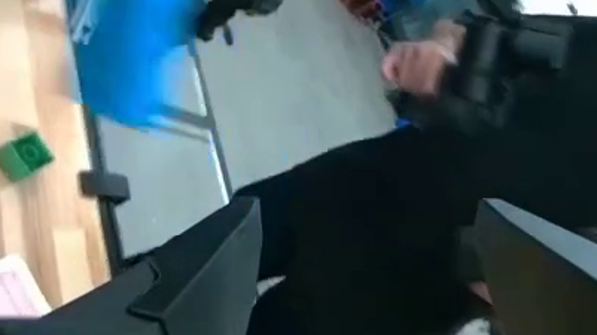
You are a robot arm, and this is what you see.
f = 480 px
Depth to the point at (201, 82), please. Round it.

2.4 m

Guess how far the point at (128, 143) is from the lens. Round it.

1.8 m

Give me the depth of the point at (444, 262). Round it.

0.7 m

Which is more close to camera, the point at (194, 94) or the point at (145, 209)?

the point at (145, 209)

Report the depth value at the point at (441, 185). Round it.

0.7 m

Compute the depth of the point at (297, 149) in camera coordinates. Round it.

3.0 m

